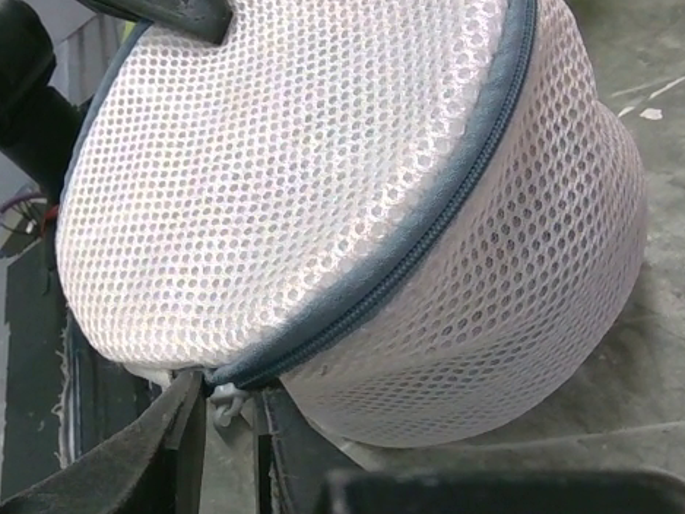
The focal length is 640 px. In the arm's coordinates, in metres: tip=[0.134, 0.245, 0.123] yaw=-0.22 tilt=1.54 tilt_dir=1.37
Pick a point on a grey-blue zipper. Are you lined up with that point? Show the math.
Grey-blue zipper: pixel (249, 374)
Where the gripper would land if lowered straight down: (229, 389)
Offset right in the image: about 0.010 m
Offset up in the image: about -0.004 m
Image right, in the arm's axes = (cos(yaw), sin(yaw)) = (cos(-0.22), sin(-0.22)) = (0.976, -0.218)
Image up, in the arm's axes = (-sin(yaw), cos(yaw)) = (0.218, 0.976)
Move = offset right * image right + offset up * image up = 0.010 * (0.976, -0.218) + (-0.004) * (0.218, 0.976) = (0.009, -0.006) m
Target = tip + move = (0.134, 0.245) + (0.009, -0.006) = (0.143, 0.239) m
Length of the move = sqrt(0.009^2 + (-0.006)^2) = 0.011 m
Lined up (within 0.02 m)? 0.011 < 0.02, so yes
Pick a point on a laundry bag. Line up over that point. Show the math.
Laundry bag: pixel (352, 221)
Where the gripper would land if lowered straight down: (229, 389)
Offset right in the image: about 0.041 m
Offset up in the image: about 0.019 m
Image right, in the arm's axes = (cos(yaw), sin(yaw)) = (cos(-0.22), sin(-0.22)) = (0.976, -0.218)
Image up, in the arm's axes = (-sin(yaw), cos(yaw)) = (0.218, 0.976)
Move = offset right * image right + offset up * image up = 0.041 * (0.976, -0.218) + 0.019 * (0.218, 0.976) = (0.044, 0.010) m
Target = tip + move = (0.134, 0.245) + (0.044, 0.010) = (0.178, 0.255) m
Length of the move = sqrt(0.044^2 + 0.010^2) = 0.045 m
Lined up to begin with (within 0.02 m)? 0.045 >= 0.02, so no
